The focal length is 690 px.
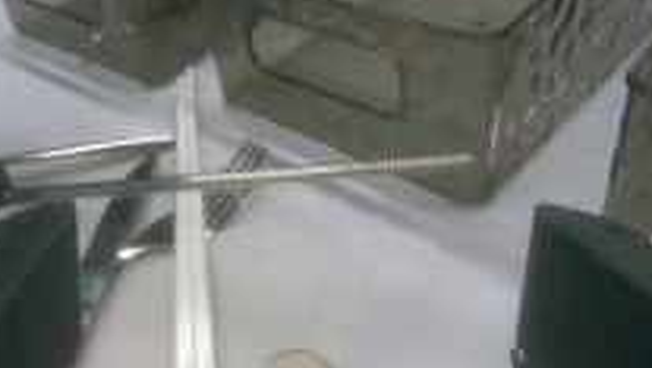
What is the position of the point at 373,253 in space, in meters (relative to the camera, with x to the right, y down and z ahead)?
(0.017, 0.027, 0.267)

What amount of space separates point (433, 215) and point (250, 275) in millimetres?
77

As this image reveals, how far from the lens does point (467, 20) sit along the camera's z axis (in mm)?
395

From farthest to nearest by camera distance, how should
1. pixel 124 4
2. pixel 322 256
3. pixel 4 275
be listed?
pixel 124 4, pixel 322 256, pixel 4 275

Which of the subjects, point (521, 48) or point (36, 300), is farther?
point (521, 48)

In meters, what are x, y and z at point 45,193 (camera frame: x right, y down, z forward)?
(-0.110, 0.004, 0.259)

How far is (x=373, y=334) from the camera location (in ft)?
0.779

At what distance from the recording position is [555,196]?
11.16 inches

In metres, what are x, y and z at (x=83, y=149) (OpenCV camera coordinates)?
(-0.120, -0.017, 0.327)

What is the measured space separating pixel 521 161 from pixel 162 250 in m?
0.152

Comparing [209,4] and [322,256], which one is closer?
[322,256]

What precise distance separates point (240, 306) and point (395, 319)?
56 millimetres

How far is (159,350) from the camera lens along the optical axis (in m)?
0.237

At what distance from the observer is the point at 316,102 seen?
30.2cm

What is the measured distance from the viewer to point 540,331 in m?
0.103

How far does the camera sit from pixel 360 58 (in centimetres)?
28.4

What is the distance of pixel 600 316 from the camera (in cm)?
9.0

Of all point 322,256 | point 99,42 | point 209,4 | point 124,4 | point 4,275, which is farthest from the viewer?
point 99,42

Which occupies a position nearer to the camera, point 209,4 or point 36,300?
point 36,300

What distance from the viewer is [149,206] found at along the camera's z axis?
0.296m

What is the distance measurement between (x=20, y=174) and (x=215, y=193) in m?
0.107

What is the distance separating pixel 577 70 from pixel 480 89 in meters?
0.080

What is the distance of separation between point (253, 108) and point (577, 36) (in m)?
0.146
